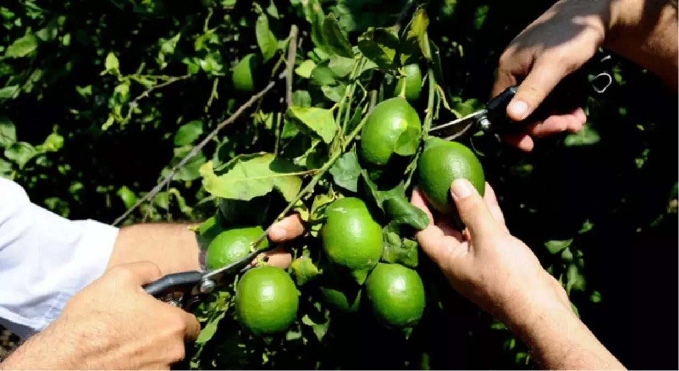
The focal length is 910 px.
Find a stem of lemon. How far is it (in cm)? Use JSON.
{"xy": [313, 180], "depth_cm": 81.3}
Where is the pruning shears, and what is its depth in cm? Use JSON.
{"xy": [548, 107], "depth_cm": 92.6}
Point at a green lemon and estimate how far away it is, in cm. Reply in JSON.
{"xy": [352, 237], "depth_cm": 79.4}
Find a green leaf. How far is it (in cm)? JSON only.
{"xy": [253, 177], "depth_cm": 83.2}
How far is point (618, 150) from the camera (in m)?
0.900
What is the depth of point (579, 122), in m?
0.915
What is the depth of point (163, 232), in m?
1.031
